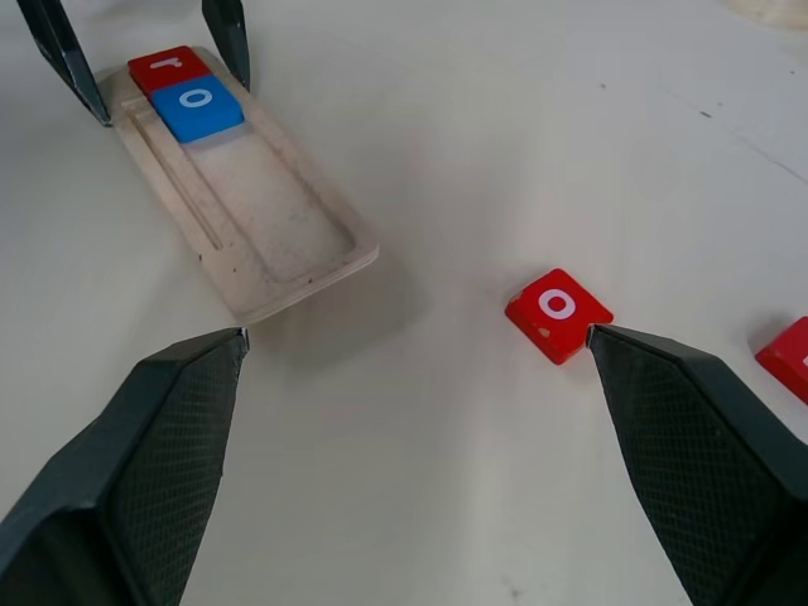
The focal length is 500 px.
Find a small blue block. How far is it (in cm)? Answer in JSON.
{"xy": [197, 107], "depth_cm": 24.3}
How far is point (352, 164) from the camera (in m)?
0.246
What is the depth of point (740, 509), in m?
0.060
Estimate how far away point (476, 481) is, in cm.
16.5
